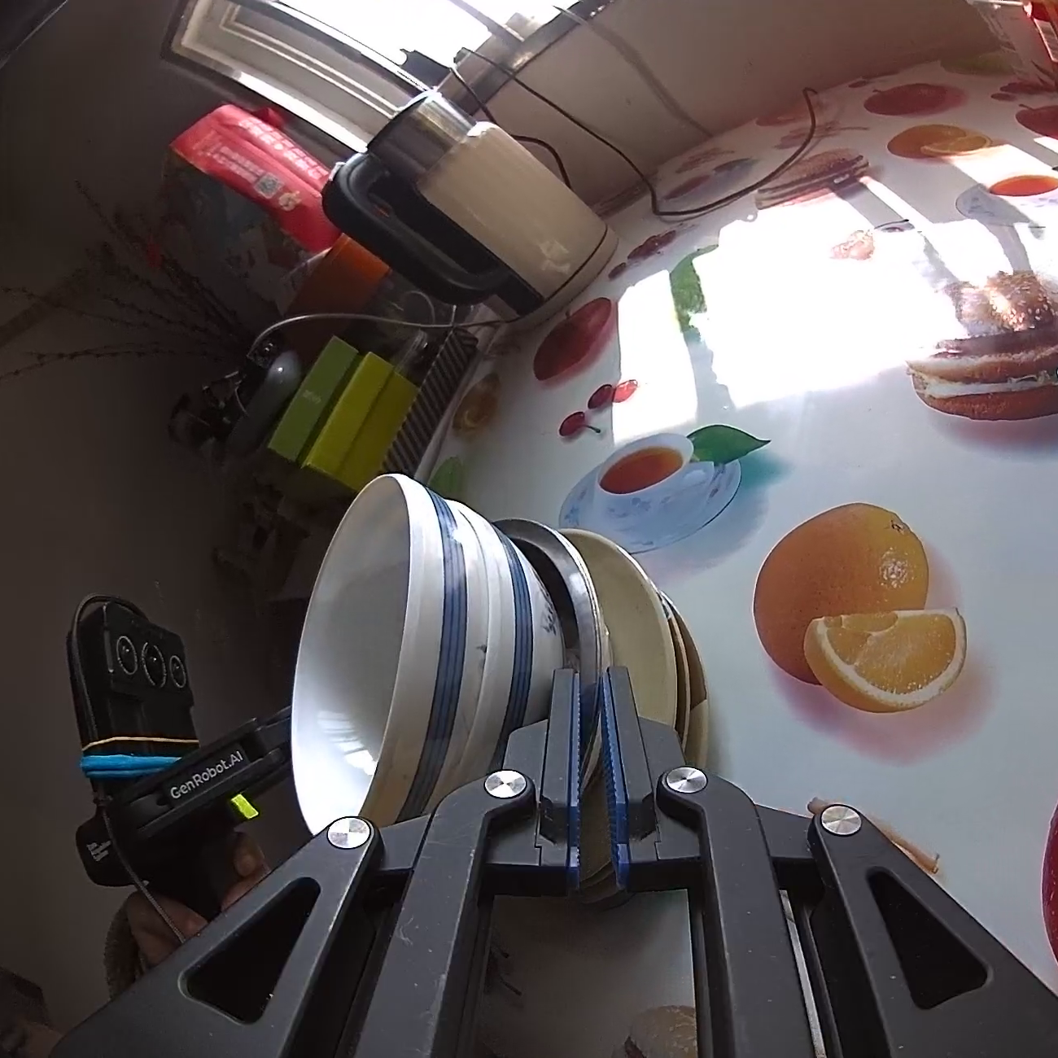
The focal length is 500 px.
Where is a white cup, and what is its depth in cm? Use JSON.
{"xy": [638, 504], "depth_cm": 24.1}
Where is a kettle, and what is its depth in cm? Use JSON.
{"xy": [443, 192], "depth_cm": 32.1}
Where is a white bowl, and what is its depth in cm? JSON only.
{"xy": [366, 666], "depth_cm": 17.2}
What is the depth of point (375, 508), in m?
0.151
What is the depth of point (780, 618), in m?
0.166
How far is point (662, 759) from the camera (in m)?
0.087
